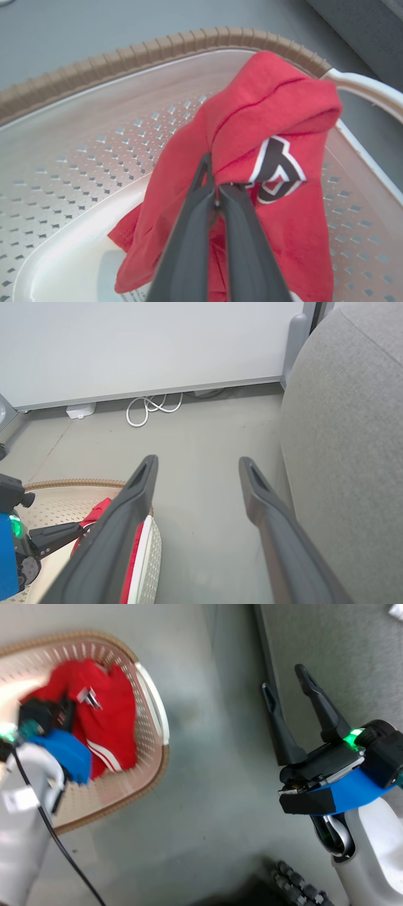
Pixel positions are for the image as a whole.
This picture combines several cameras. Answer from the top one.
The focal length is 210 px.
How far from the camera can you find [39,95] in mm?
90

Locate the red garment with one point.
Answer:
(273, 108)

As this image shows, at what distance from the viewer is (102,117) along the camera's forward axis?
0.394ft

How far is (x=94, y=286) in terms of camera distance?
198mm

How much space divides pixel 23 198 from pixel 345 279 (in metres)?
0.233

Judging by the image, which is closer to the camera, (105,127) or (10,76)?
(105,127)

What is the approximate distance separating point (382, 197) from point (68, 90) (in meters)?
0.180

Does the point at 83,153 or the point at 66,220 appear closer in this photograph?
the point at 83,153

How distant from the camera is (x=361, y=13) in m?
0.237

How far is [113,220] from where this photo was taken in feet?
0.693

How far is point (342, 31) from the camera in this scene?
0.920 feet

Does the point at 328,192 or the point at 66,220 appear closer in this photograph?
the point at 328,192

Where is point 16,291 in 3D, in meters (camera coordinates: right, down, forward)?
(-0.154, 0.118, 0.178)

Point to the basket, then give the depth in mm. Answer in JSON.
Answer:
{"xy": [79, 71], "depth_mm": 91}

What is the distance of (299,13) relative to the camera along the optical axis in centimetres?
36.1

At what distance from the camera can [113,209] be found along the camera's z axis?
21.0cm

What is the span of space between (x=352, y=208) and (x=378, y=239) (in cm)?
2.5

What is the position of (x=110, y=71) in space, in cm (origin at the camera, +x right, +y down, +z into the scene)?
(-4.3, -3.7, 9.9)

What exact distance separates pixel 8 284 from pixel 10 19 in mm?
347
